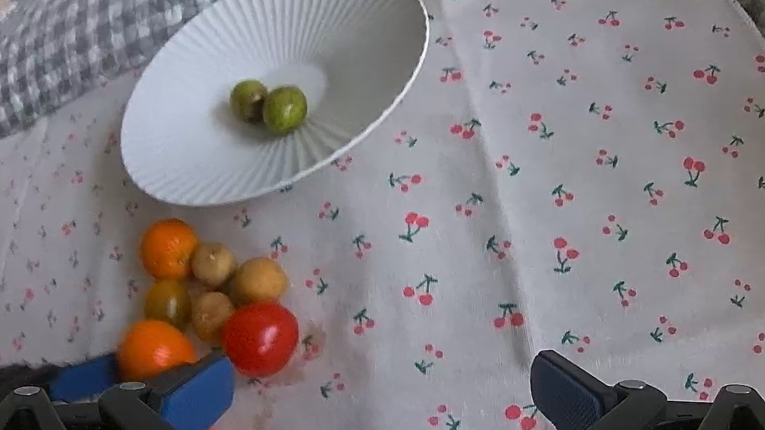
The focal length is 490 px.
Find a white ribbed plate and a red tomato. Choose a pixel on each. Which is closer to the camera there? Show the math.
White ribbed plate: pixel (344, 35), depth ≈ 31.1 cm
Red tomato: pixel (261, 335), depth ≈ 21.4 cm
Comparison: 21.4 < 31.1
Answer: red tomato
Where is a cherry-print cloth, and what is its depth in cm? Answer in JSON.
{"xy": [601, 174], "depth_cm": 23.4}
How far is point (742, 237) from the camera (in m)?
0.193
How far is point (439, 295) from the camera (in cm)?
22.8
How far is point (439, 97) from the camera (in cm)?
28.6
